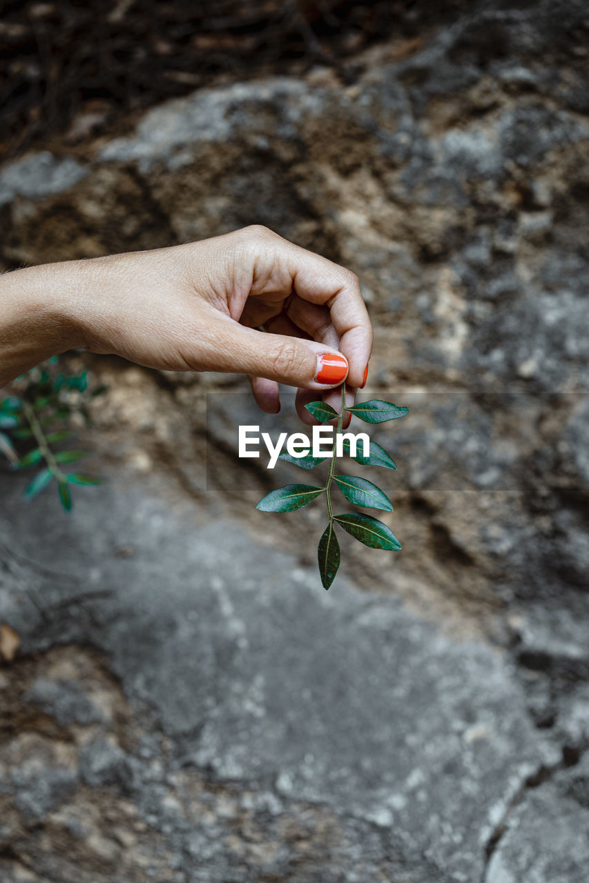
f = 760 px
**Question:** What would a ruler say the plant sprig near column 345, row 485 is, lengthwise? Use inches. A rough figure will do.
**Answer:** around 4 in

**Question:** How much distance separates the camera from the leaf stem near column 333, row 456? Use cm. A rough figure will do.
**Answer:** It's roughly 34 cm from the lens.

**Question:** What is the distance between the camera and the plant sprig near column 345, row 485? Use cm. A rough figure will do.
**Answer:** About 34 cm from the camera.

